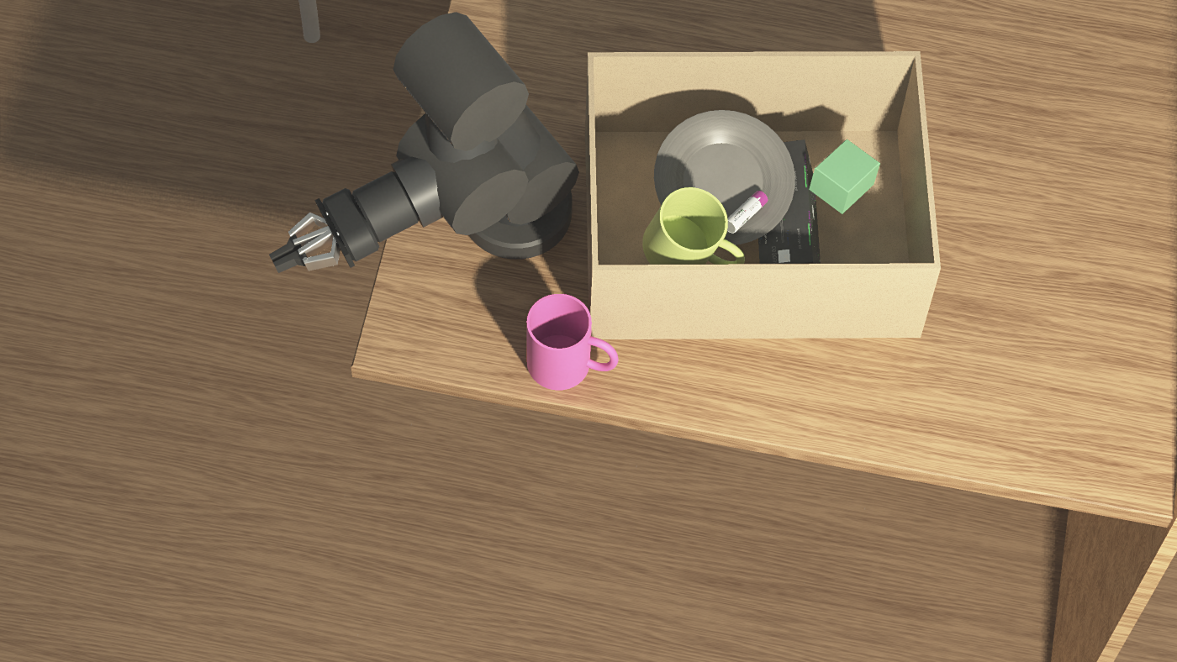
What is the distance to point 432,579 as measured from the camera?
3853 mm

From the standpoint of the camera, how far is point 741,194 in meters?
3.040

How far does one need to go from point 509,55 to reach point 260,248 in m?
0.994

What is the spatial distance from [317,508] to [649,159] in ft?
3.297

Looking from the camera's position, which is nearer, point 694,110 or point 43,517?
point 694,110

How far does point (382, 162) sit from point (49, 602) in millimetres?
914

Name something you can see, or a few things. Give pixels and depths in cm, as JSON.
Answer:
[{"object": "mug", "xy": [688, 230], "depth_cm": 300.3}, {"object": "plate", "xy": [729, 166], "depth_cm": 304.8}]

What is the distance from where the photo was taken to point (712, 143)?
10.018ft

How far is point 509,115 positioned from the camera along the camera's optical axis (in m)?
2.810

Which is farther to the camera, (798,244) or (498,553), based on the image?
(498,553)

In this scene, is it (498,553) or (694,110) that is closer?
(694,110)

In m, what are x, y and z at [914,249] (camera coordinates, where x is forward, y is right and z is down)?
(3.071, 0.394, -0.098)

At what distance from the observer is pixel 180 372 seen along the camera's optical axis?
13.153 feet

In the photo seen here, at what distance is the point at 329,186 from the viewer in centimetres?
417.6

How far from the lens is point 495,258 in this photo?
3108mm

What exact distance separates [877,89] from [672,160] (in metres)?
0.283

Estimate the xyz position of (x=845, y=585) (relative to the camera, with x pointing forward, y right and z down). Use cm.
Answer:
(386.2, 39.0, 38.6)

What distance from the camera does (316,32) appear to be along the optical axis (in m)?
4.288
